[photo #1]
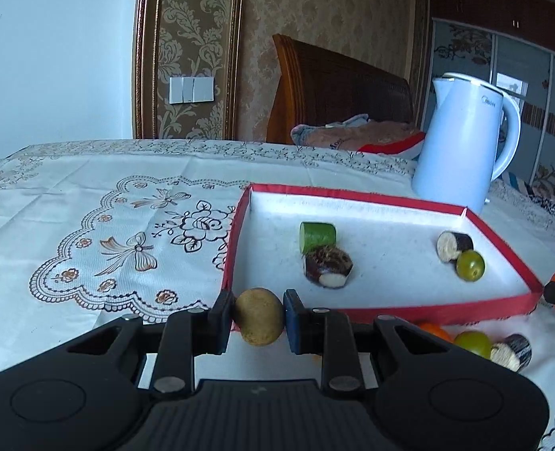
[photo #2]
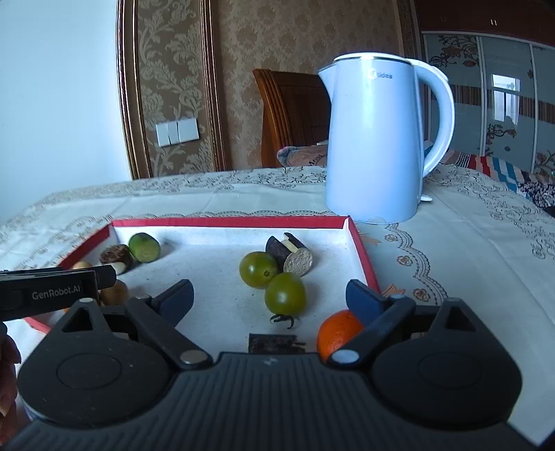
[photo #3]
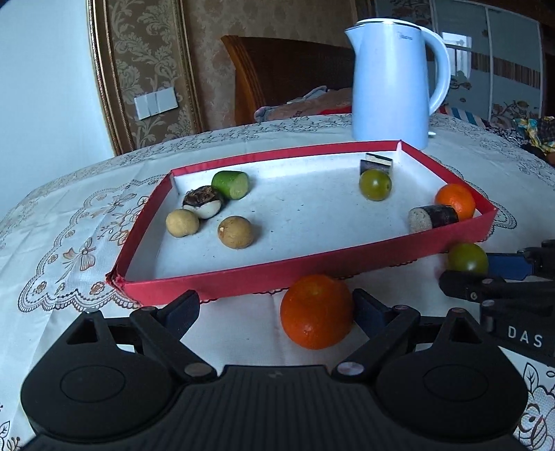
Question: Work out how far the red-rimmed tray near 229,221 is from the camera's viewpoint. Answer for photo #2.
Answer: Approximately 302 millimeters

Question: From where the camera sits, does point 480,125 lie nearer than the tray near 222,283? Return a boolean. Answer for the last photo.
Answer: False

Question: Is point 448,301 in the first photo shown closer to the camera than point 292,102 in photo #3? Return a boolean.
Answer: True

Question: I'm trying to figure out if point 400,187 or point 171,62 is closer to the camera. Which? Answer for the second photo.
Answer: Point 400,187

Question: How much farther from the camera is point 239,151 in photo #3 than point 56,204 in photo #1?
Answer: 118 millimeters

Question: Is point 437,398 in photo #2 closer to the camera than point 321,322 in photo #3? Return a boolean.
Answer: True

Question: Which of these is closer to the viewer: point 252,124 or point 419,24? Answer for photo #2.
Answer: Point 252,124

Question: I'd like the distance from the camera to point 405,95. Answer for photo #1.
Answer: Approximately 2327 millimeters

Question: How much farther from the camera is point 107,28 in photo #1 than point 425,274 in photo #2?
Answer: 414 millimeters

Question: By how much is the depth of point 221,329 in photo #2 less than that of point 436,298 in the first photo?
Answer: 61 millimeters

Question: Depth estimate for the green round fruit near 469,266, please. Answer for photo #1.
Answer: Approximately 263 millimeters

